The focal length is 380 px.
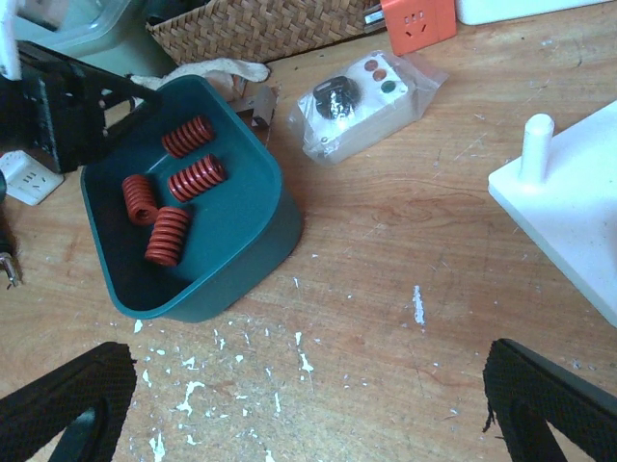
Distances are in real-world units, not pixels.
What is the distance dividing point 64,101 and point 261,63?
259 mm

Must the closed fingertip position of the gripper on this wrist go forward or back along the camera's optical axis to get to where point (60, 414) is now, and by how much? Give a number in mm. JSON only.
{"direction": "back", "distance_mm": 26}

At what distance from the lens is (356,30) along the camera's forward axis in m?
0.38

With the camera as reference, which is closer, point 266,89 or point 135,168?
point 266,89

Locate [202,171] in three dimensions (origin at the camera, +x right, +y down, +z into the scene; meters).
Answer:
(-0.099, -0.056, 0.363)

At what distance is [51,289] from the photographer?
42.5 cm

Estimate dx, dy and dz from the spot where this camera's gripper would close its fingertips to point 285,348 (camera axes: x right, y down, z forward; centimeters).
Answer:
(-1.5, 5.7, 18.4)

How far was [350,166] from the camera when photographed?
33.1cm

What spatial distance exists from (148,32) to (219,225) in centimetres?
27.8

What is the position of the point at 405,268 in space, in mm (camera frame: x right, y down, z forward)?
(72, 28, 271)

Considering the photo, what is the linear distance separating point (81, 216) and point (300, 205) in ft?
1.00

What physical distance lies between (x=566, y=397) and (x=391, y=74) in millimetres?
287

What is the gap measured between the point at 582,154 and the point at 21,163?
0.59 meters

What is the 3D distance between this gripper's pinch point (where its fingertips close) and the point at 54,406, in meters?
0.05

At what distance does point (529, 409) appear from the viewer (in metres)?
0.08

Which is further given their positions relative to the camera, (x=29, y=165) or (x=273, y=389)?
(x=29, y=165)

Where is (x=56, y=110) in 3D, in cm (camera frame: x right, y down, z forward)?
(-15.3, -7.3, 22.8)

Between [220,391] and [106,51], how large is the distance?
40.5 cm

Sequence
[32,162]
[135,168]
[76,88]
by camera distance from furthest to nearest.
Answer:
[32,162]
[135,168]
[76,88]

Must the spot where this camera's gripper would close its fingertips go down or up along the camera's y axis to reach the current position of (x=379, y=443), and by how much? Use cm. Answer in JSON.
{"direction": "down", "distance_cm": 9.8}

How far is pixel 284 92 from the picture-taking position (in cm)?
41.2

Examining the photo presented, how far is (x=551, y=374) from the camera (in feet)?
0.23

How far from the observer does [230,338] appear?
302mm

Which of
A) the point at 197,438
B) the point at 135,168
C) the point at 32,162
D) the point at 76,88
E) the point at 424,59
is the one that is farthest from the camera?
the point at 32,162

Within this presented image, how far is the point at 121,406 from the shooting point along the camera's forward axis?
0.298 feet

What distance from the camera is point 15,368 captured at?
38.9cm

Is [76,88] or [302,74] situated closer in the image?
[76,88]
